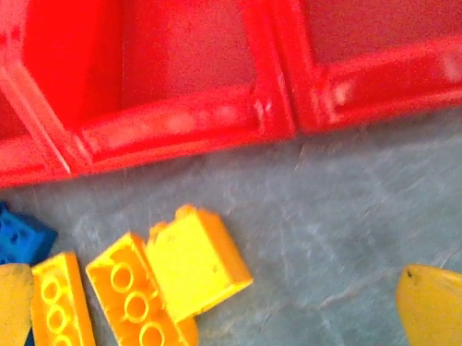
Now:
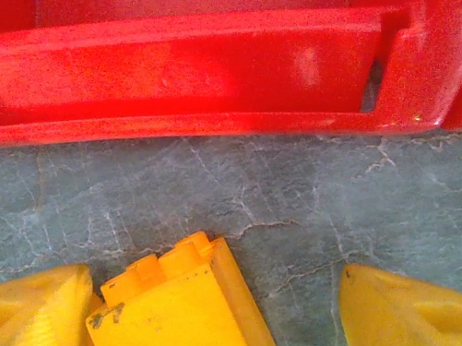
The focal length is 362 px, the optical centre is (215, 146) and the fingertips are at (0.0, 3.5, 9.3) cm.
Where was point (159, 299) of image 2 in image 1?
[172, 228]
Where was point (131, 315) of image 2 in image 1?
[160, 238]
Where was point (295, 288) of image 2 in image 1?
[260, 240]
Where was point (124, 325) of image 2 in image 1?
[158, 244]
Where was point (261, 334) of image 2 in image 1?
[232, 256]
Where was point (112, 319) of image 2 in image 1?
[152, 243]
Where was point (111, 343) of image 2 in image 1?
[154, 251]
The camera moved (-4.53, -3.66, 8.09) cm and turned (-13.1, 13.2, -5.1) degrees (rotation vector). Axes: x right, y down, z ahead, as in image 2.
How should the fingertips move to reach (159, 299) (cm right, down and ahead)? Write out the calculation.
Match in image 1: (172, 228)
Lens distortion: small
Without the rotation = (172, 228) rotated by (13.1, -13.2, 5.1) degrees = (82, 138)
Disparity in y = 138 − 299 = -161 px
Pixels from centre = 138 − 146 = -8 px
Depth = (focal length × move down − pixels from centre × move ahead) ÷ disparity = (362 × (-3.66) − (-8) × 8.09) ÷ (-161) = (-1324.92 − (-64.72)) ÷ (-161) = -1260.2 ÷ (-161) = 7.8 cm
Right of the camera = (x − centre x) × depth ÷ focal length = (159 − 215) × 7.8 ÷ 362 = -1.2 cm
Down from the camera = (y − centre y) × depth ÷ focal length = (299 − 146) × 7.8 ÷ 362 = 3.3 cm
Offset = (right, down, depth) − fingertips = (-1.2, 3.3, 7.8) − (0.0, 3.5, 9.3) = (-1.2, -0.2, -1.5) cm
Would closing now pinch that exact spot? yes
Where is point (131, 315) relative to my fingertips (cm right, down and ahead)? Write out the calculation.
Match in image 1: (160, 238)
Lens distortion: small
Without the rotation = (160, 238) rotated by (13.1, -13.2, 5.1) degrees = (68, 147)
Disparity in y = 147 − 315 = -168 px
Pixels from centre = 147 − 146 = 1 px
Depth = (focal length × move down − pixels from centre × move ahead) ÷ disparity = (362 × (-3.66) − 1 × 8.09) ÷ (-168) = (-1324.92 − 8.09) ÷ (-168) = -1333.01 ÷ (-168) = 7.9 cm
Right of the camera = (x − centre x) × depth ÷ focal length = (131 − 215) × 7.9 ÷ 362 = -1.8 cm
Down from the camera = (y − centre y) × depth ÷ focal length = (315 − 146) × 7.9 ÷ 362 = 3.7 cm
Offset = (right, down, depth) − fingertips = (-1.8, 3.7, 7.9) − (0.0, 3.5, 9.3) = (-1.8, 0.2, -1.4) cm
Would closing now pinch that exact spot? yes
